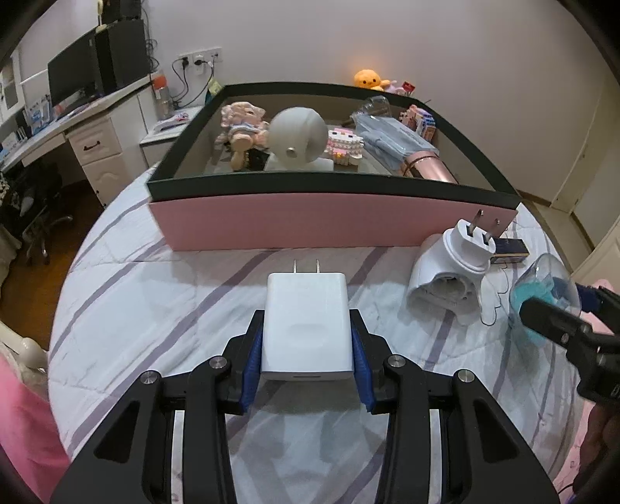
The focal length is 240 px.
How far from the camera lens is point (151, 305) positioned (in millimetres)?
127

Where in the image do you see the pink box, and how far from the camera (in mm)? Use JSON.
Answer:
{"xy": [310, 221], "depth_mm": 144}

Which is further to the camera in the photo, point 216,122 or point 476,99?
point 476,99

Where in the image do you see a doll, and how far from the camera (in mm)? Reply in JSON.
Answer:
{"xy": [244, 124], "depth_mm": 193}

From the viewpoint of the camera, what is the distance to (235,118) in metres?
0.194

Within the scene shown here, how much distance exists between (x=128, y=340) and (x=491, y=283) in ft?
0.884

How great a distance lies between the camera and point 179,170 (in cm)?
15.3

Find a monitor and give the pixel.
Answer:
[73,77]

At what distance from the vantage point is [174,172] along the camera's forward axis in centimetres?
14.5

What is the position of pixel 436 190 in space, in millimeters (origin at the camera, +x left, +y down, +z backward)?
(-83, -40, -130)

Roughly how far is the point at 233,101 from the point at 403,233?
27.7 centimetres

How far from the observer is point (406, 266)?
0.160m

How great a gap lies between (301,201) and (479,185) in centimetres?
19.4

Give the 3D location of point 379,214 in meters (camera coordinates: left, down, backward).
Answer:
(-0.047, -0.025, -0.143)

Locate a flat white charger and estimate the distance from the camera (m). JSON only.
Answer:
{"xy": [307, 325], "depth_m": 0.101}

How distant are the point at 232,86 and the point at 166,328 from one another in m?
0.300

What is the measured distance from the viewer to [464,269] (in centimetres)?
11.2

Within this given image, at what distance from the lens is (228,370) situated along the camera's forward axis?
0.072 metres

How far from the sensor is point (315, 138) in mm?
146

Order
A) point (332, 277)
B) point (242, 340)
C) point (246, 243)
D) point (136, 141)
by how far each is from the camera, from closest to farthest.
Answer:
1. point (242, 340)
2. point (332, 277)
3. point (246, 243)
4. point (136, 141)

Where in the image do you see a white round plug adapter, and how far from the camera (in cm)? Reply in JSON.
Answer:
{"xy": [457, 267], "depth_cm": 11.4}

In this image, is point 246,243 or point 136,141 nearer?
point 246,243
